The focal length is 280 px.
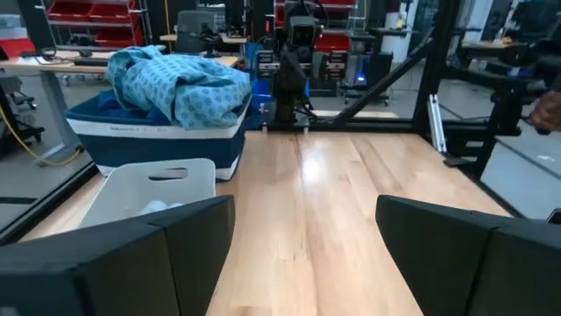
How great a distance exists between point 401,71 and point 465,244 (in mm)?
708

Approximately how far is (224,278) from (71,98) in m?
3.861

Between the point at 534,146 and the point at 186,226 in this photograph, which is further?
the point at 534,146

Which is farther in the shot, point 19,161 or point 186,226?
point 19,161

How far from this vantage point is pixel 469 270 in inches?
2.62

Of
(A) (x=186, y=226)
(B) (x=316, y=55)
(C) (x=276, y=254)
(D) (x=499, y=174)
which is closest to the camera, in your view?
(A) (x=186, y=226)

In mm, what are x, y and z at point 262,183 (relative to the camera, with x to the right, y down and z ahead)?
(-37, 43, 519)

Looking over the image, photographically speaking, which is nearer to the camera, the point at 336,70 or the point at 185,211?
the point at 185,211

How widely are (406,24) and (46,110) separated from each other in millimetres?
4386

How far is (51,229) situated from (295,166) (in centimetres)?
40.9

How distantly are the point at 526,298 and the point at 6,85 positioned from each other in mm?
3318

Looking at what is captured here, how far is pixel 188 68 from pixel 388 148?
18.75 inches

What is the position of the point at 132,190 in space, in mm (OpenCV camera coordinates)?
(-210, 41, 395)

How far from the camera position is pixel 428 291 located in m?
0.081

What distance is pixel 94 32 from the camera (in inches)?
152.26

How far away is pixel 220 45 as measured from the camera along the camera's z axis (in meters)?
2.461

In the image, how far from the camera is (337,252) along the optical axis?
370 mm

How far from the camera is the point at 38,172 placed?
2.163 metres

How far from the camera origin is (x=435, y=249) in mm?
78

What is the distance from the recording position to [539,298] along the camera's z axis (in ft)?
0.170

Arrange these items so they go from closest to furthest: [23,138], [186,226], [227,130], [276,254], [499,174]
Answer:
1. [186,226]
2. [276,254]
3. [227,130]
4. [499,174]
5. [23,138]

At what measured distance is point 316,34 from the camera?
548mm

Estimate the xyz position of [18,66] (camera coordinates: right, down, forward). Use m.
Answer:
(-1.735, -0.618, 1.846)
